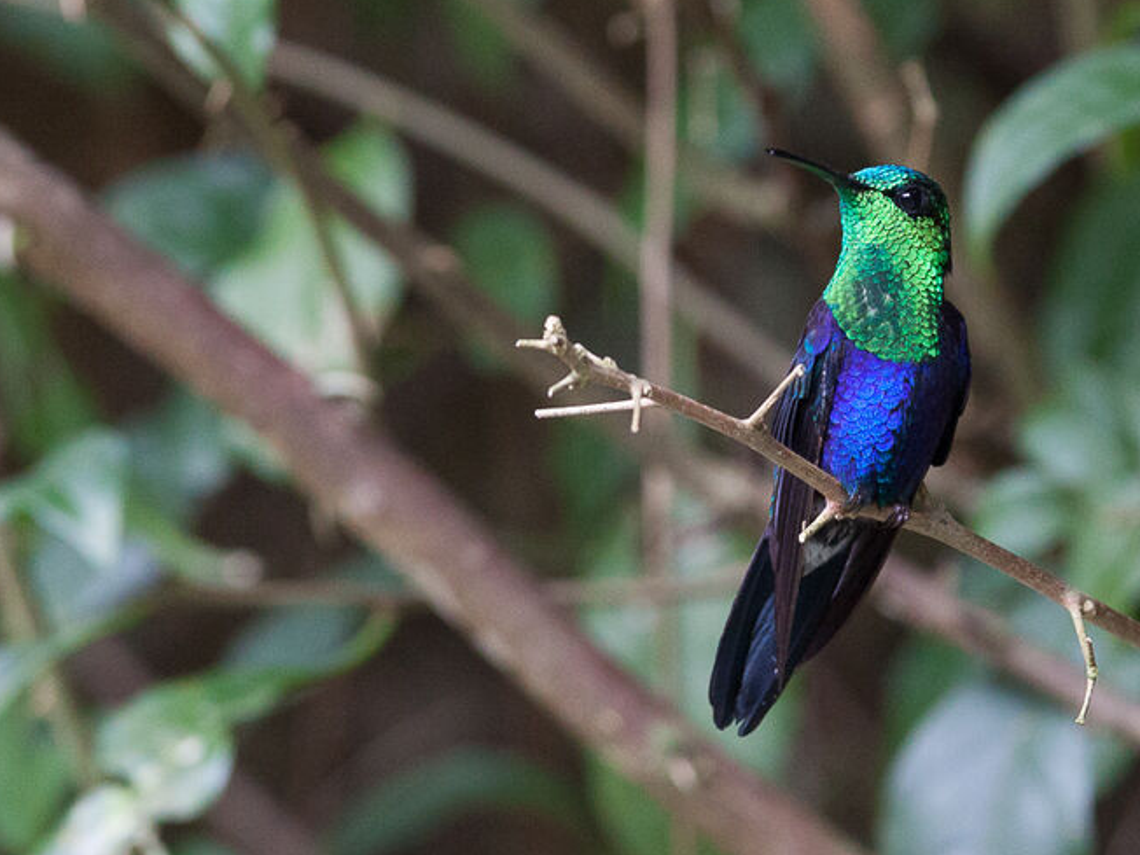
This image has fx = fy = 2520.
the hummingbird camera range = 34.5 cm
farther from lens, the surface at [252, 189] or the surface at [499, 618] = the surface at [252, 189]
spatial distance the surface at [499, 618] to the hummingbird at [848, 429] = 19.0 cm
the surface at [995, 785] distance from viewpoint = 54.0 cm
